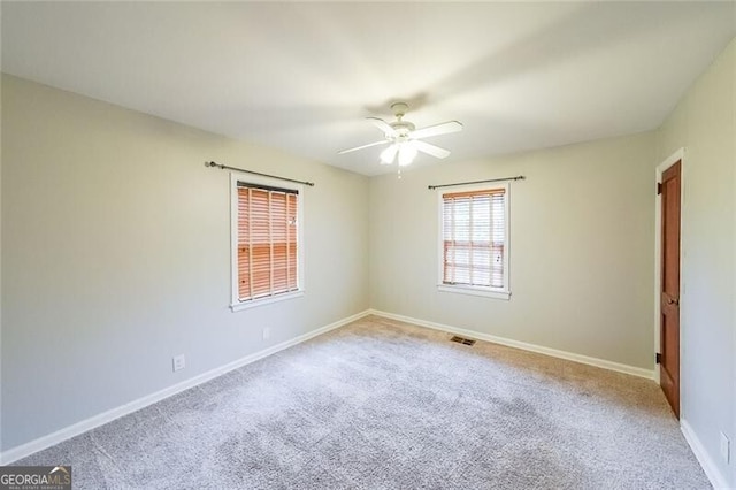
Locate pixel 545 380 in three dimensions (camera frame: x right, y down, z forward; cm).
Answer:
(170, 129, 281)

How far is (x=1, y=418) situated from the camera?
5.91 ft

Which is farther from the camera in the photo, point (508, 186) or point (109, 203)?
point (508, 186)

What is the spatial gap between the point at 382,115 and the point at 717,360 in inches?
104

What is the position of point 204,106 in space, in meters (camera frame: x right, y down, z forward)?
(-1.29, -1.09, 2.31)

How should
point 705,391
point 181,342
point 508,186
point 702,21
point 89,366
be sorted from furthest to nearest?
point 508,186, point 181,342, point 89,366, point 705,391, point 702,21

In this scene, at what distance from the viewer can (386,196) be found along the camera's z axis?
185 inches

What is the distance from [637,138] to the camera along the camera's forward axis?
2863 mm

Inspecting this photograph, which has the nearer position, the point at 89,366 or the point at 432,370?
the point at 89,366

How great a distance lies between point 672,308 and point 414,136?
253cm

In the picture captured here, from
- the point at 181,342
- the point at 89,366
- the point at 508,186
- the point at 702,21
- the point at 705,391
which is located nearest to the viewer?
the point at 702,21

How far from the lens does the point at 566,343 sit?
3.31 m

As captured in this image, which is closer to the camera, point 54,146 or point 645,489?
point 645,489

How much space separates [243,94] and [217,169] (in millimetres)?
1039

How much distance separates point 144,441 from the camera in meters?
2.00

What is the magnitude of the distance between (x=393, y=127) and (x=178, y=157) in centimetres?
193

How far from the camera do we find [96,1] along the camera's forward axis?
4.23 feet

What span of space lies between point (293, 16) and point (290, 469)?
2.45 metres

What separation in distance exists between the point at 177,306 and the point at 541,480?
9.76 feet

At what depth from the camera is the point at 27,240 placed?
189 centimetres

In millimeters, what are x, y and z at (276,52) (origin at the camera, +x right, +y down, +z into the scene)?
(-511, -1076, 1639)

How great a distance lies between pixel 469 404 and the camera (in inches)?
95.3

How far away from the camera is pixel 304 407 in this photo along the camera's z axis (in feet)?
7.79
